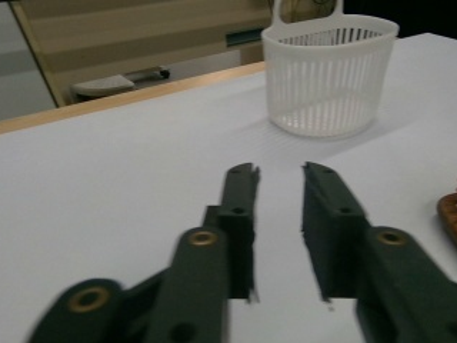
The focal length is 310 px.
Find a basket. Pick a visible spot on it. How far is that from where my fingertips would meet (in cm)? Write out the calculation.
Where the fingertips would meet: pixel (274, 192), depth ≈ 11.4 cm
Basket: pixel (326, 53), depth ≈ 25.9 cm
Forward = object depth - fingertip depth = 25.9 - 11.4 = 14.5 cm
Right of the fingertips ≈ 5.6 cm
Down from the fingertips ≈ -10.6 cm
Total distance = √(forward² + right² + down²) = √(14.5² + 5.6² + (-10.6)²) = 18.8 cm
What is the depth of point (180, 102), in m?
0.408
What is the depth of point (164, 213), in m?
0.243
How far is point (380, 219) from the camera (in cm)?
22.8
